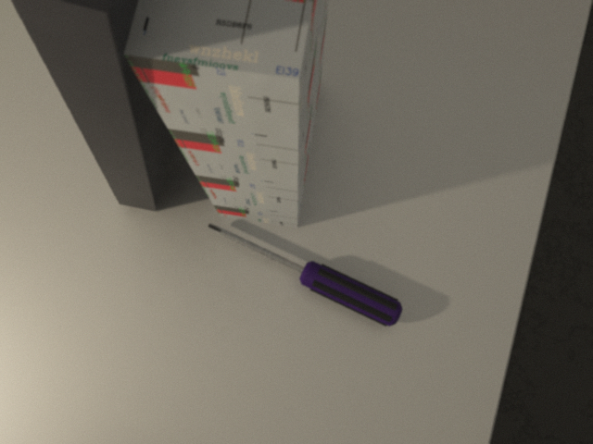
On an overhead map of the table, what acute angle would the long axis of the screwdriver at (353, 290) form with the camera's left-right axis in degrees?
26
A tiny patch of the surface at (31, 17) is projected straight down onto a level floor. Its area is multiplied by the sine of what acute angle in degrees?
0
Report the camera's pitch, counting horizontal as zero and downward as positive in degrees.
76
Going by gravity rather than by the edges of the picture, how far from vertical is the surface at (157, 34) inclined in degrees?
90
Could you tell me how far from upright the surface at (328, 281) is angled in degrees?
83
